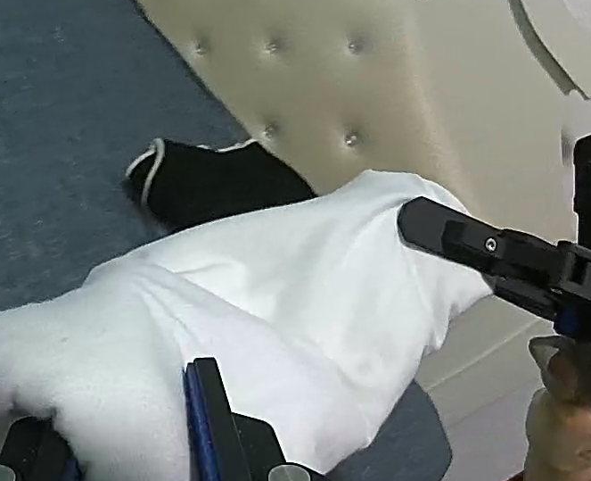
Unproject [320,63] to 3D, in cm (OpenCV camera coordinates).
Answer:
(4.7, -26.6, 82.3)

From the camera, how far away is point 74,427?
0.290 ft

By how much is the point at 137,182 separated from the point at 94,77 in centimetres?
22.3

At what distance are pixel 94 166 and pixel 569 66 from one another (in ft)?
2.104

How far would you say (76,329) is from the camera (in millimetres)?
112

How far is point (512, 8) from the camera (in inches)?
27.44

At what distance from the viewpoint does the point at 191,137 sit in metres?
0.787

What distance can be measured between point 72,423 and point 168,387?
0.021m

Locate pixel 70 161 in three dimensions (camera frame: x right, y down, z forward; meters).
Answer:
(-0.255, -0.092, 0.594)

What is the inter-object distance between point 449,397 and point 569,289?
2.230 feet

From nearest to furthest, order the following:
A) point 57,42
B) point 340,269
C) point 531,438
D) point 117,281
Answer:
point 117,281
point 340,269
point 531,438
point 57,42

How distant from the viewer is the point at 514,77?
71.8 centimetres

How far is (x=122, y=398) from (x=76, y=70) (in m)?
0.719

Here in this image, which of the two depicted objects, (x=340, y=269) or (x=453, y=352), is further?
(x=453, y=352)

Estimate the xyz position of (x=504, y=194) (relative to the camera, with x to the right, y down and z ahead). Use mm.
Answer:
(304, -61, 757)

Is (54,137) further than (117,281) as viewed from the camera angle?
Yes

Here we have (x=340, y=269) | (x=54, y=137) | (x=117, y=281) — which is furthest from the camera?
(x=54, y=137)

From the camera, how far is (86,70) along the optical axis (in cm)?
72.4

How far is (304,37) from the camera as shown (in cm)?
82.3

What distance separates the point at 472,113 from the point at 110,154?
503mm

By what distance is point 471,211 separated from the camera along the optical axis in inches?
30.67

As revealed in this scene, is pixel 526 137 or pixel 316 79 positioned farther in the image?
pixel 316 79

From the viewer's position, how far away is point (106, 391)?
3.79 inches
